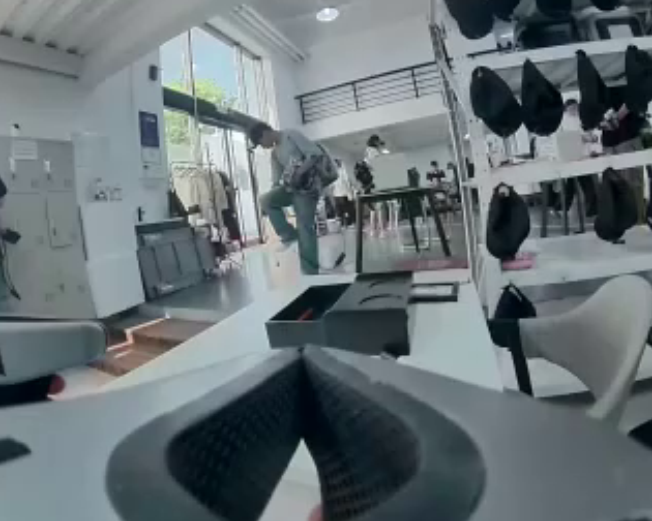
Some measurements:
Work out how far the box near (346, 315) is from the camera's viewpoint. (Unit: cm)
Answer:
Estimated at 52.6 cm.
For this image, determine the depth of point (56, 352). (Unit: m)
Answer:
It's roughly 0.152 m from the lens.
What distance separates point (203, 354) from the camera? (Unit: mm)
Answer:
The camera is 601 mm from point (203, 354).
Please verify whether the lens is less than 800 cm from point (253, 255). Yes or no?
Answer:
yes
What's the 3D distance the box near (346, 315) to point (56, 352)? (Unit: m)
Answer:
Roughly 0.422 m.
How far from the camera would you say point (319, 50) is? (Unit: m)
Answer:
Its depth is about 6.006 m.
